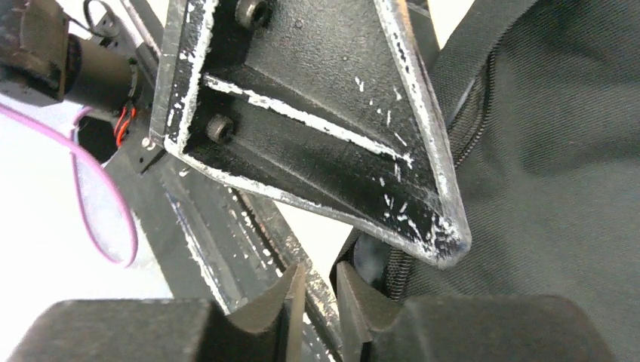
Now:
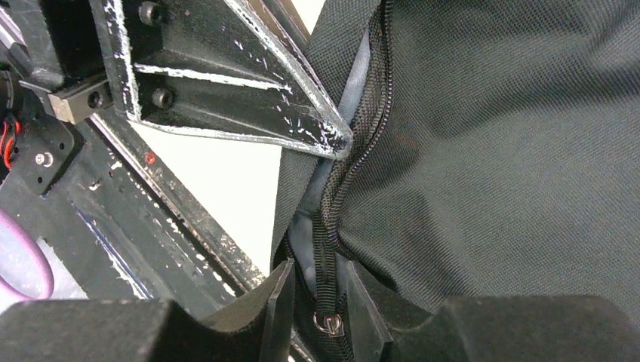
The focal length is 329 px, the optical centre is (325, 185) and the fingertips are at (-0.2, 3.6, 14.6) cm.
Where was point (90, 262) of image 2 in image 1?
[168, 239]
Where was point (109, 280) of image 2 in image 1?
[182, 259]
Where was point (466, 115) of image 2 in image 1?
[560, 157]
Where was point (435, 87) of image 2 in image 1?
[531, 126]
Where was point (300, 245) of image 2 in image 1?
[365, 253]
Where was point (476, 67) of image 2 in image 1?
[576, 111]
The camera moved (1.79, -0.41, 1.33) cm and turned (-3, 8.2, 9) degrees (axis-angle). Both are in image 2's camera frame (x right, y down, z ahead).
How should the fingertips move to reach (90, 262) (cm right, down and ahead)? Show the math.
Same point in image 1: (168, 239)
Lens distortion: small, but the point shifts too little to triangulate reliably
Depth: about 28.4 cm
Right of the camera: about -20.7 cm
Down from the camera: about 6.8 cm
Offset = (right, down, depth) - fingertips = (-20.7, 6.8, 28.4) - (-0.2, 3.6, 14.6) = (-20.5, 3.2, 13.8) cm
Between the fingers? no
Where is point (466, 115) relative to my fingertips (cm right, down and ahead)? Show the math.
Same point in image 1: (560, 157)
Lens distortion: small, but the point shifts too little to triangulate reliably
Depth: about 14.5 cm
Right of the camera = (x - centre x) * depth / focal length = (466 - 325) * 14.5 / 329 = 6.2 cm
Down from the camera = (y - centre y) * depth / focal length = (115 - 185) * 14.5 / 329 = -3.1 cm
Offset = (right, down, depth) - fingertips = (6.2, -3.1, 14.5) - (-0.2, 3.6, 14.6) = (6.4, -6.7, -0.1) cm
Between the fingers? no
